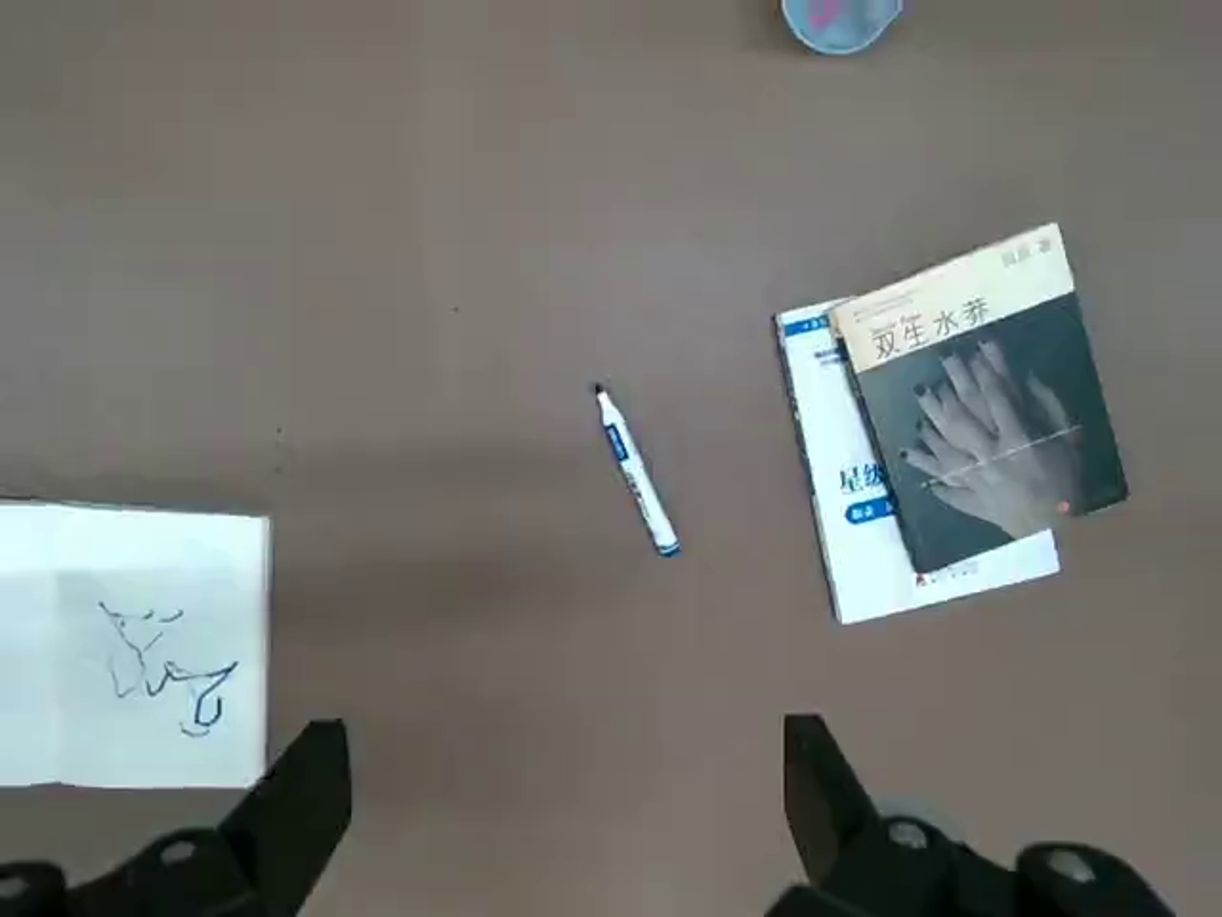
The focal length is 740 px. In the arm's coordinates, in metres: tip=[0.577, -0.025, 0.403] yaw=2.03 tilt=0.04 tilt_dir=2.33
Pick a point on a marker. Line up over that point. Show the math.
Marker: pixel (625, 449)
Going straight down, the gripper lands at: (583, 480)
Offset right in the image ≈ 0.030 m
Offset up in the image ≈ 0.023 m
Image right, in the arm's axes = (cos(yaw), sin(yaw)) = (cos(2.03), sin(2.03)) = (-0.443, 0.896)
Image up, in the arm's axes = (-sin(yaw), cos(yaw)) = (-0.896, -0.443)
Move = offset right × image right + offset up × image up = 0.030 × (-0.443, 0.896) + 0.023 × (-0.896, -0.443) = (-0.034, 0.017) m
Target = tip + move = (0.577, -0.025) + (-0.034, 0.017) = (0.543, -0.008) m
Distance to move = √((-0.034)² + 0.017²) = 0.038 m
Already lined up (within 0.02 m)? 0.038 ≥ 0.02, so no
